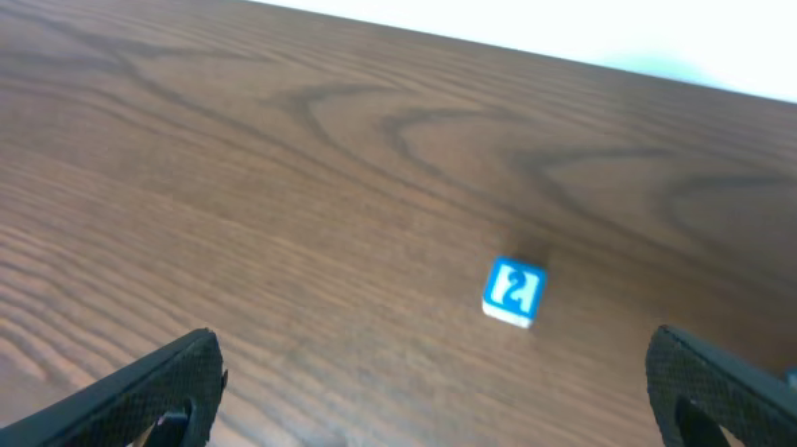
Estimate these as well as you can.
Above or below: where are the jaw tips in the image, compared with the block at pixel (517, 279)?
Below.
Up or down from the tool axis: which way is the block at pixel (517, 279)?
Down.
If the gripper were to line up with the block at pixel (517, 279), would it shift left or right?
Right.
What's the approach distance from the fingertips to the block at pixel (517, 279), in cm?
13.8 centimetres.
